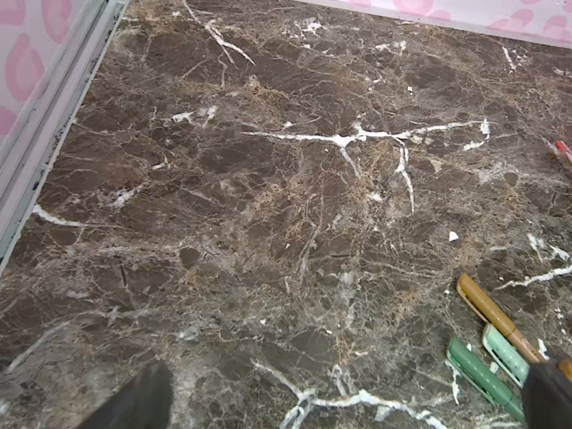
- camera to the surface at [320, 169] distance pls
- Roughly 35.8 centimetres from the viewpoint.
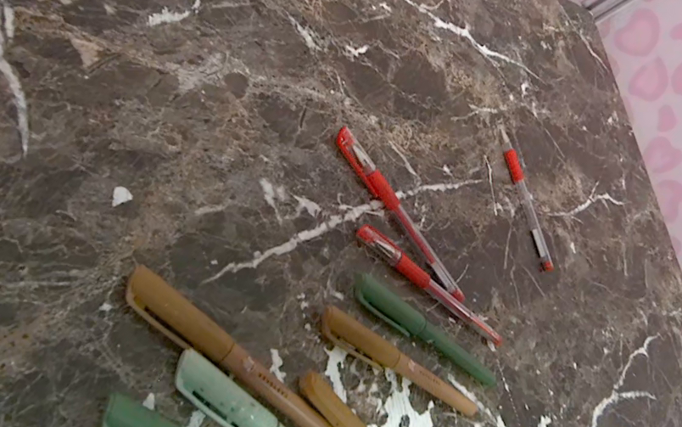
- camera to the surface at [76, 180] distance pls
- Roughly 29.2 centimetres from the viewpoint.
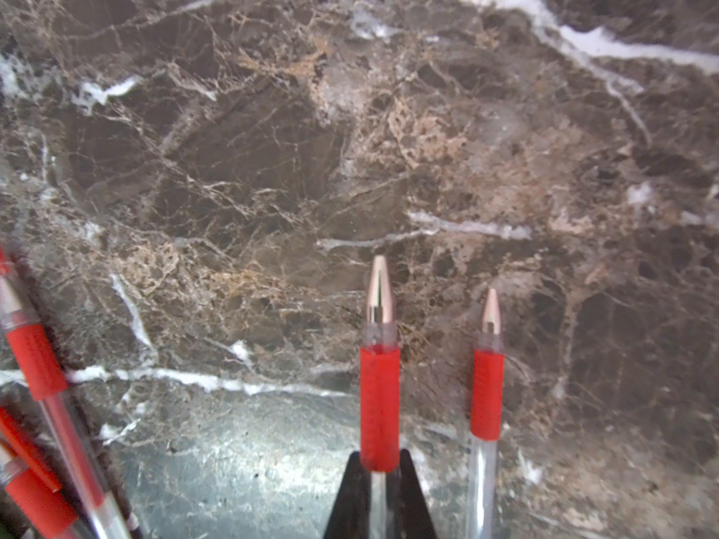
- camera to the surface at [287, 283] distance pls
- Roughly 12.6 centimetres from the viewpoint.
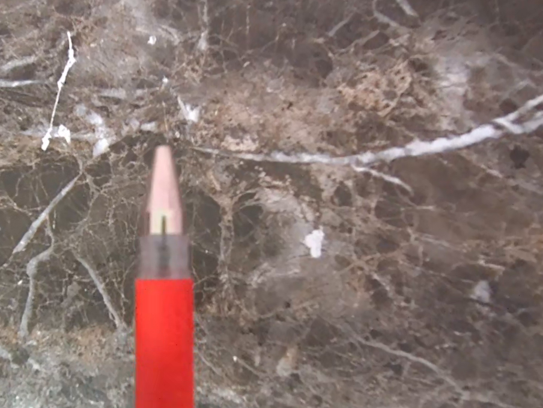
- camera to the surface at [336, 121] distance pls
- Roughly 19.6 centimetres from the viewpoint.
